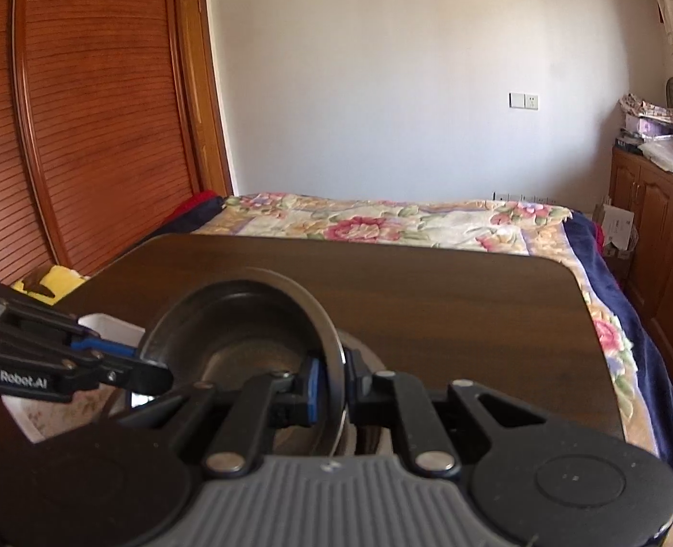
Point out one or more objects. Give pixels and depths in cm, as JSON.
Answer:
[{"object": "bed", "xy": [403, 222], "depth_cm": 123.8}]

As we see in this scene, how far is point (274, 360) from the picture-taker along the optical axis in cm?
17.0

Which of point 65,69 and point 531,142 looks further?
point 531,142

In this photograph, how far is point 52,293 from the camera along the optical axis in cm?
61.6

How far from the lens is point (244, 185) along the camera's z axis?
2.462 metres

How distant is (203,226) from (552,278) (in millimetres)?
1172

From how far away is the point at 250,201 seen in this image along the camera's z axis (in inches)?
58.22

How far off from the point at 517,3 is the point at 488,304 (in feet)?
6.620

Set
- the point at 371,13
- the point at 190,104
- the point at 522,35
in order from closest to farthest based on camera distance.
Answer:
the point at 190,104, the point at 522,35, the point at 371,13

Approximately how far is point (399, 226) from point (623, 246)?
1.264m

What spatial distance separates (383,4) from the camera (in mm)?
1597

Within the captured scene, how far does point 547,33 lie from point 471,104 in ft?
2.179

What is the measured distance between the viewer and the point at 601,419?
18.4cm

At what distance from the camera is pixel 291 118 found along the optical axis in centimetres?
211.3

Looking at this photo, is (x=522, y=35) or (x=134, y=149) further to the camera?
(x=522, y=35)

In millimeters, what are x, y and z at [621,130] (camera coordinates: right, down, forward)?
(1620, -815, 1409)

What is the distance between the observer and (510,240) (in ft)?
3.394

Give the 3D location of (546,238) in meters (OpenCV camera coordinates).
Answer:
(0.687, -0.114, 1.014)
